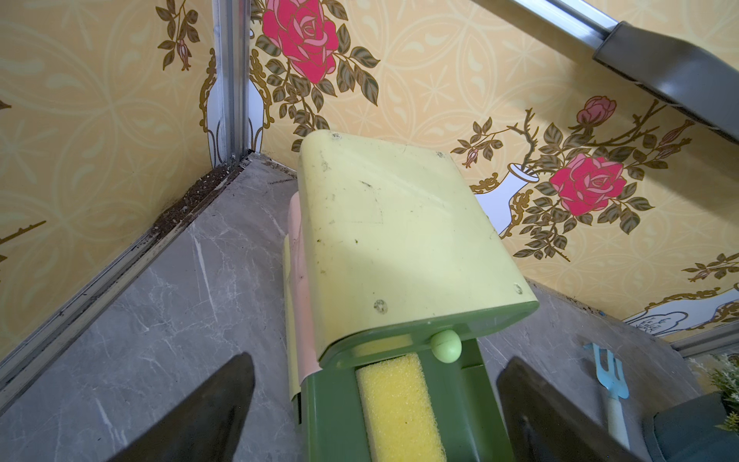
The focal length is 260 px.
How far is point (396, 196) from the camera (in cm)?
23.9
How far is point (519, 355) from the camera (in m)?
0.47
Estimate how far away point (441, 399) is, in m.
0.28
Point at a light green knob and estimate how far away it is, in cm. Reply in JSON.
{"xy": [445, 342], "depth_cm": 19.9}
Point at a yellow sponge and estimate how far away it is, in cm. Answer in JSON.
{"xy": [404, 437], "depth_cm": 24.1}
